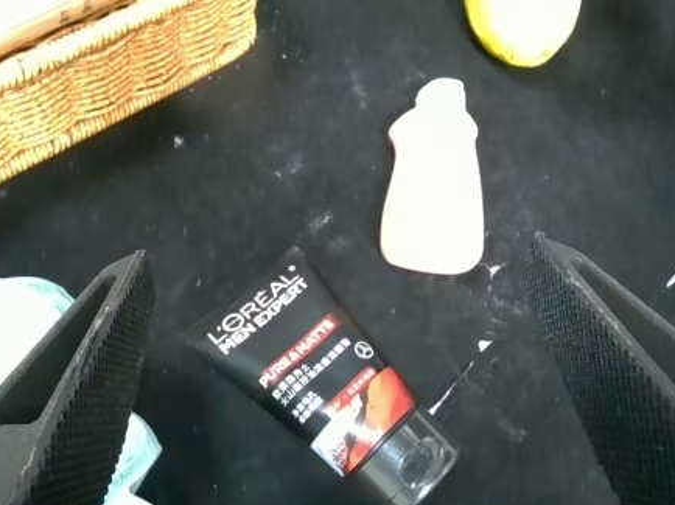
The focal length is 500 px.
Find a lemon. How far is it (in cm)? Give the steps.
Location: (523, 28)
Opposite edges: (475, 33), (570, 33)
Span in the image = 570 − 475 = 95 px
Physical span ≈ 5.6 cm
Distance from the camera = focal length × physical span / span in the image = 500 × 5.6 / 95 = 29.5 cm
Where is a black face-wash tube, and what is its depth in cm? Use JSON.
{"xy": [285, 342], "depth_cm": 23.4}
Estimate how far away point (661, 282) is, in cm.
31.3
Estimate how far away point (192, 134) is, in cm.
27.6
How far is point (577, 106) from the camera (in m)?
0.34
